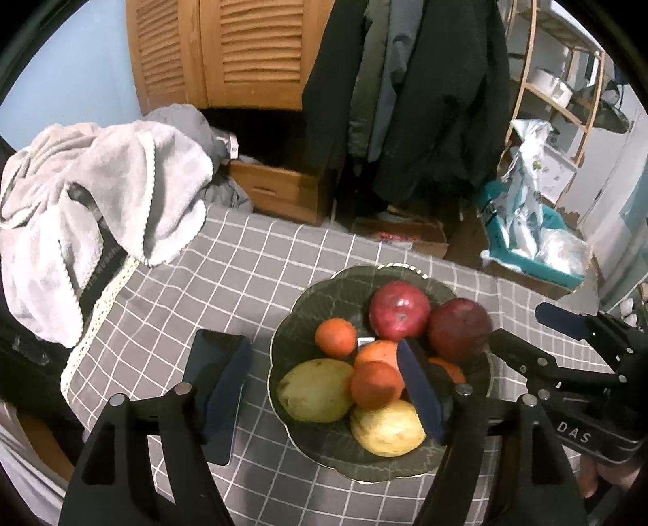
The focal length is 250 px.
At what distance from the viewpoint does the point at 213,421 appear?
0.07 meters

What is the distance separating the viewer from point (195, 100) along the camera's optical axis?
1.835ft

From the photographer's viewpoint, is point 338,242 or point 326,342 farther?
point 338,242

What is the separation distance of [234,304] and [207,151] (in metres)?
0.47

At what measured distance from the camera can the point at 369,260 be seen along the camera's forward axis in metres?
0.34

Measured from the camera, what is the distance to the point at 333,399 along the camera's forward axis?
0.19 meters

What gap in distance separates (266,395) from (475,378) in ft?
0.78

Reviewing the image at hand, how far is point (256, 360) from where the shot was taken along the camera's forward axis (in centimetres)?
27.4

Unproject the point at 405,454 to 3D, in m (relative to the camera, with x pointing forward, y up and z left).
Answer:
(0.210, -0.201, -0.092)

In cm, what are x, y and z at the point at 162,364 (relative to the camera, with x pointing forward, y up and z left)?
(24.8, -11.5, 20.0)

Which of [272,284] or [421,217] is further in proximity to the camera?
[421,217]

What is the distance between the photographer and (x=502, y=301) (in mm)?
302

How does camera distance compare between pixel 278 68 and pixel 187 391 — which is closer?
pixel 187 391

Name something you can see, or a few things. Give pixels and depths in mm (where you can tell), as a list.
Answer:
- teal bin (535, 251): 449 mm
- grey towel (101, 182)
- yellow mango (387, 431): 181 mm
- green mango (316, 391): 194 mm
- dark green scalloped plate (308, 295): 275 mm
- dark phone (217, 364)

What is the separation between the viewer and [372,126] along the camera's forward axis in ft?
1.43

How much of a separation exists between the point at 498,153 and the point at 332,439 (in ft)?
2.04

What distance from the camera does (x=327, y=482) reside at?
0.618ft

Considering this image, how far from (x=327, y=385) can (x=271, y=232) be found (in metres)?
0.23
